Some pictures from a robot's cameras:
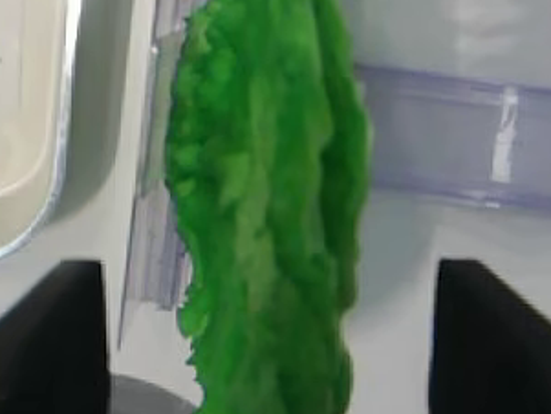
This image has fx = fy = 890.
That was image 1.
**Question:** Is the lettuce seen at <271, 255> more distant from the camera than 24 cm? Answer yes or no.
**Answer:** No

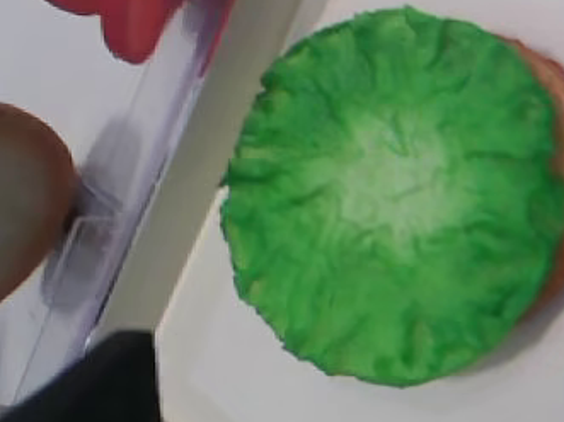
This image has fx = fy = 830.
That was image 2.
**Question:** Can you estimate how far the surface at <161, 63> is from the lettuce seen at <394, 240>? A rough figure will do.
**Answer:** 16 cm

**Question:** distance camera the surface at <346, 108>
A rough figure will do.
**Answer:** 23 cm

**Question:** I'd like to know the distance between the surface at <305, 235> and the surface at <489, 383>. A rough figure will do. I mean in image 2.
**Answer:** 8 cm

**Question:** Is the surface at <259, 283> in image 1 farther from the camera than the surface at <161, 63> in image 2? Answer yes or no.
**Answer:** No

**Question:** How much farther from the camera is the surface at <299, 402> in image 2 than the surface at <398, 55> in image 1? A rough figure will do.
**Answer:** 7 cm

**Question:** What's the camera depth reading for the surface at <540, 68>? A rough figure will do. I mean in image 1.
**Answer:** 23 cm

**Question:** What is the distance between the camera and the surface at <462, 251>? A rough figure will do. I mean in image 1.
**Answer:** 25 cm

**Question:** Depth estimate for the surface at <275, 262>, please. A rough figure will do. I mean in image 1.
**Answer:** 16 cm

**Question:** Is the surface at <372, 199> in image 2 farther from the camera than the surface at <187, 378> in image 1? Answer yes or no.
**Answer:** No

